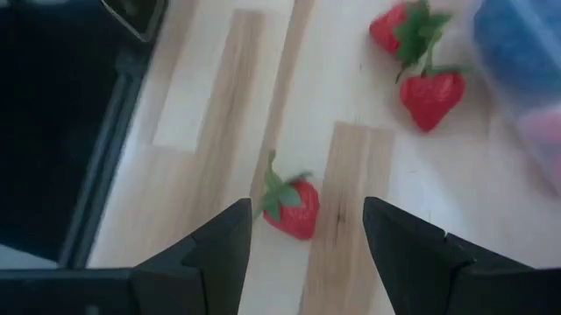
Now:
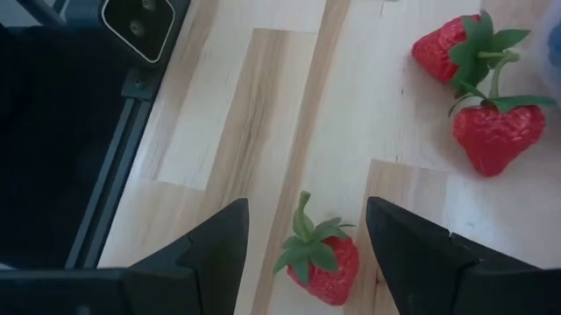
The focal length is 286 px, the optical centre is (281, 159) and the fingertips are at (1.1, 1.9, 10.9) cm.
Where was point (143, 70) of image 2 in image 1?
[133, 49]
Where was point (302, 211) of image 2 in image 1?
[271, 168]
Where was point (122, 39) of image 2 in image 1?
[116, 17]
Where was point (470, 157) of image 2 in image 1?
[413, 117]
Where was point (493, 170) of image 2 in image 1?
[429, 126]
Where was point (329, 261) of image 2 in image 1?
[295, 200]
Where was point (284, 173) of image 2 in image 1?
[263, 135]
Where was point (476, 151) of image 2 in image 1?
[416, 112]
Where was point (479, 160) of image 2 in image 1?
[419, 118]
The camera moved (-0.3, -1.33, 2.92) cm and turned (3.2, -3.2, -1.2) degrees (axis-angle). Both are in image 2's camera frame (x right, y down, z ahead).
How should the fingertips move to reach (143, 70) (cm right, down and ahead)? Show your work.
Same point in image 1: (133, 49)
Lens distortion: small
Corrected for the turn = (133, 49) rotated by (-3.2, 3.2, 1.2) degrees = (157, 67)
Parallax in x = 157 - 143 = 14 px
Pixels from centre = 157 - 281 = -124 px
Depth = (focal length × move right - pixels from centre × move ahead) / parallax = (286 × (-0.3) - (-124) × 2.92) / 14 = (-85.8 - (-362.08)) / 14 = 276.28 / 14 = 19.7 cm
Right of the camera = (x - centre x) × depth / focal length = (143 - 281) × 19.7 / 286 = -9.5 cm
Down from the camera = (y - centre y) × depth / focal length = (70 - 159) × 19.7 / 286 = -6.1 cm
From the fingertips = (right, down, depth) - fingertips = (-9.5, -6.1, 19.7) - (1.1, 1.9, 10.9) = (-10.6, -8.0, 8.8) cm
Between the fingers? no
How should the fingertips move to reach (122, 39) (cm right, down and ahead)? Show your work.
Same point in image 1: (116, 17)
Lens distortion: small
Corrected for the turn = (116, 17) rotated by (-3.2, 3.2, 1.2) degrees = (143, 37)
Parallax in x = 143 - 122 = 21 px
Pixels from centre = 143 - 281 = -138 px
Depth = (focal length × move right - pixels from centre × move ahead) / parallax = (286 × (-0.3) - (-138) × 2.92) / 21 = (-85.8 - (-402.96)) / 21 = 317.16 / 21 = 15.1 cm
Right of the camera = (x - centre x) × depth / focal length = (122 - 281) × 15.1 / 286 = -8.4 cm
Down from the camera = (y - centre y) × depth / focal length = (39 - 159) × 15.1 / 286 = -6.3 cm
From the fingertips = (right, down, depth) - fingertips = (-8.4, -6.3, 15.1) - (1.1, 1.9, 10.9) = (-9.5, -8.2, 4.2) cm
Between the fingers? no
